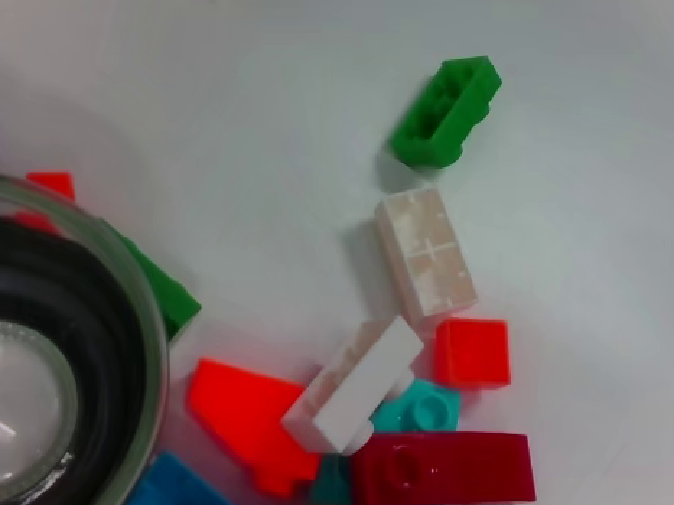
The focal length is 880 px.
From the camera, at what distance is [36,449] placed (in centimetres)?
18.8

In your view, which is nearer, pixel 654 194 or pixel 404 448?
pixel 404 448

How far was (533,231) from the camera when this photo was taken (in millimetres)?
235

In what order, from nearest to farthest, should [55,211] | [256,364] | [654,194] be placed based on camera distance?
1. [55,211]
2. [256,364]
3. [654,194]

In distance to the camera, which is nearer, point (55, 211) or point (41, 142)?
point (55, 211)

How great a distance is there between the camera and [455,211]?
23.2 centimetres

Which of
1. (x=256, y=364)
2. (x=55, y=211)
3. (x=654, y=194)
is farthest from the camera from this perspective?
(x=654, y=194)

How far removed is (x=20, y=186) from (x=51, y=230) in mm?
11

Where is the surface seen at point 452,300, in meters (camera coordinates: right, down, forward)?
(0.028, 0.012, 0.215)

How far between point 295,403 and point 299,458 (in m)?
0.012

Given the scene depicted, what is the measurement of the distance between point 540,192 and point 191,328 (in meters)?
0.101

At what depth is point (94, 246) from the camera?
18.3cm

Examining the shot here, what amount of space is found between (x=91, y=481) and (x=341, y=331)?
68 mm

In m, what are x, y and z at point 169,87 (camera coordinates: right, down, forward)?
(-0.043, -0.042, 0.225)

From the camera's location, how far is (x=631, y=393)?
22.7 cm

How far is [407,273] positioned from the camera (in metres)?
0.215

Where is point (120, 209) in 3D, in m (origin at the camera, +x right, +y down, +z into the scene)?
(-0.052, -0.010, 0.213)

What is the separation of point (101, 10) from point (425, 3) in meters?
0.089

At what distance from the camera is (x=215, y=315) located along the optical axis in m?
0.211

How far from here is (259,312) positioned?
8.39 inches

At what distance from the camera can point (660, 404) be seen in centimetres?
22.8

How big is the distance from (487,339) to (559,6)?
4.25 inches
